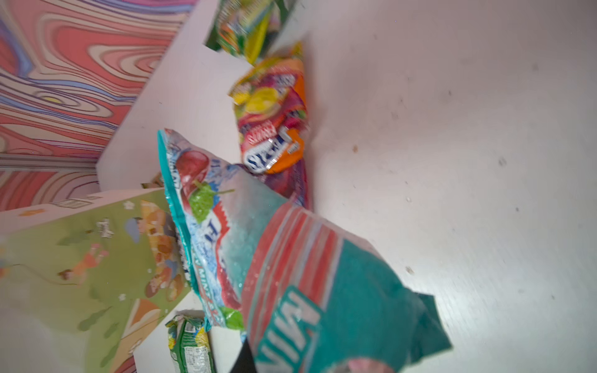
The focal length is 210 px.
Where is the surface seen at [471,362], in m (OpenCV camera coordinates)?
(0.175, 0.156, 0.196)

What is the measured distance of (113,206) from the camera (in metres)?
0.315

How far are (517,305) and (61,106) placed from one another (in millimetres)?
895

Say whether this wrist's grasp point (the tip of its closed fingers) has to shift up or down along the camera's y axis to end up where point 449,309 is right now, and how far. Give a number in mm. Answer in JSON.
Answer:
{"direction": "down", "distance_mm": 63}

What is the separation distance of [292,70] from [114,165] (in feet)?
2.152

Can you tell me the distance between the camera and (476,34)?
188 mm

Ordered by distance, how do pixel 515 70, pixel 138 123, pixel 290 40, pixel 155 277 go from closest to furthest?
1. pixel 515 70
2. pixel 290 40
3. pixel 155 277
4. pixel 138 123

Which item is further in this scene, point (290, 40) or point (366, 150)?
point (290, 40)

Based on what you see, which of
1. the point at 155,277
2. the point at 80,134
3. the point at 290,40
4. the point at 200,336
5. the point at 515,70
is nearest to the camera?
the point at 515,70

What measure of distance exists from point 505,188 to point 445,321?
131 mm

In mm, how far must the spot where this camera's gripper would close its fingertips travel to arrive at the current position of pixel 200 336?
403

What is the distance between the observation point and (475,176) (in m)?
0.191

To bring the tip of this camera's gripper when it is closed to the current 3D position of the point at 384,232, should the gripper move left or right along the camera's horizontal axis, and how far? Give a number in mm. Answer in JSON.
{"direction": "right", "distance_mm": 111}

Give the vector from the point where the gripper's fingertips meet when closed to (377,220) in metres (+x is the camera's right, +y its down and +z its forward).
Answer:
(0.105, -0.014, 0.143)

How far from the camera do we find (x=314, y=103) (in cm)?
27.5

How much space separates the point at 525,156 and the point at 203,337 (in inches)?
20.07

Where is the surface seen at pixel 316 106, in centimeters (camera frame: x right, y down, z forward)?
(3.9, -9.7, 27.3)

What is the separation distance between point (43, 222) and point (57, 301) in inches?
3.42

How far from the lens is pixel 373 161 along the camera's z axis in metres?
0.238

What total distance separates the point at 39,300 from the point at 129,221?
0.410 ft

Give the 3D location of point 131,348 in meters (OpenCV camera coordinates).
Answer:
(-0.226, 0.223, 0.304)

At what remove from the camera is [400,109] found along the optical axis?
0.222 metres

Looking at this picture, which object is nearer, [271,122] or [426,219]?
[426,219]

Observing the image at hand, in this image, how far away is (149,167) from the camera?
51.5 centimetres

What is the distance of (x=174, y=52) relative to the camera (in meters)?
0.444

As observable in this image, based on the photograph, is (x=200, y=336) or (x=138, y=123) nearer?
(x=200, y=336)

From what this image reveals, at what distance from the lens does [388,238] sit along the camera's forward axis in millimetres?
232
